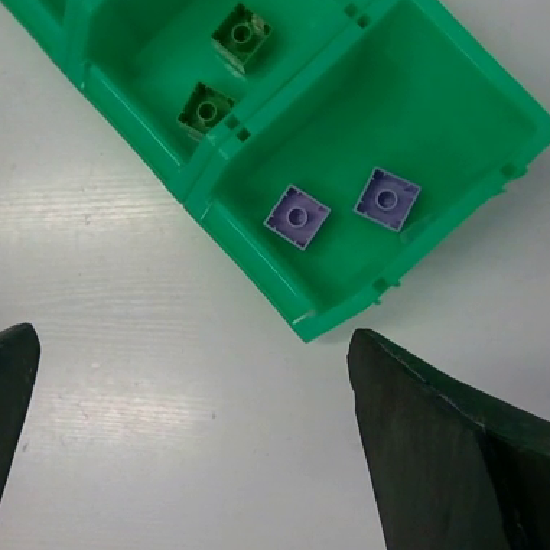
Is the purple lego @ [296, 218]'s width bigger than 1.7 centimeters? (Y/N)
Y
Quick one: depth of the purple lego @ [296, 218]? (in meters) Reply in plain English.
From where the picture was taken, the purple lego @ [296, 218] is about 0.371 meters away.
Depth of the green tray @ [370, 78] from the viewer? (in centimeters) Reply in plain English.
The green tray @ [370, 78] is at a depth of 36.9 centimeters.
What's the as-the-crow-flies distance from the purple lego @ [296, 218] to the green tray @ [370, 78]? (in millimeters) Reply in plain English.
The real-world distance between the purple lego @ [296, 218] and the green tray @ [370, 78] is approximately 103 millimeters.
